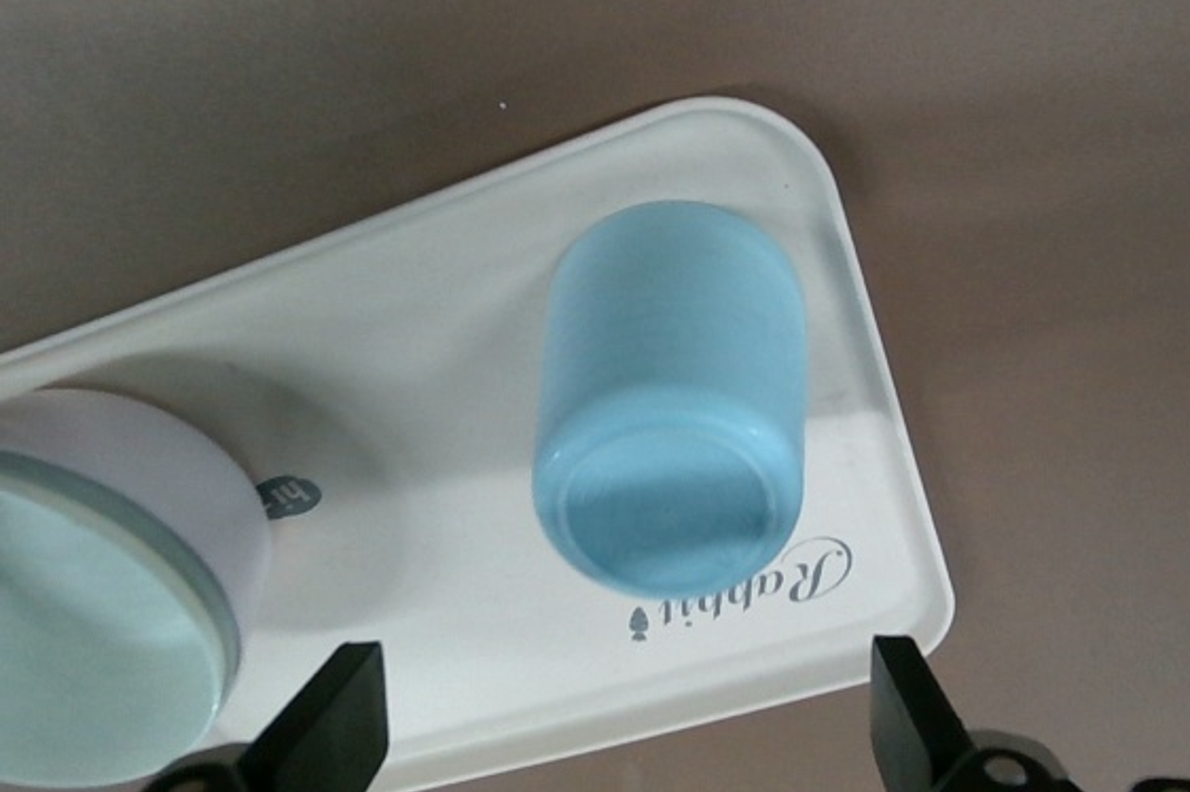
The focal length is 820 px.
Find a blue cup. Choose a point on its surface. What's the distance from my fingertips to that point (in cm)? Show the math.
Where the fingertips would meet: pixel (632, 654), depth: about 16.4 cm
Blue cup: pixel (676, 424), depth: about 15.9 cm
Ahead = object depth - fingertip depth = 15.9 - 16.4 = -0.5 cm
Right of the fingertips: about 0.9 cm
Down from the fingertips: about -4.7 cm
Straight-line distance = sqrt(ahead^2 + right^2 + down^2) = sqrt((-0.5)^2 + 0.9^2 + (-4.7)^2) = 4.8 cm
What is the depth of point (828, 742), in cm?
33.7
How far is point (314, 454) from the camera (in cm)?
26.6
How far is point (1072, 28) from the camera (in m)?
0.207
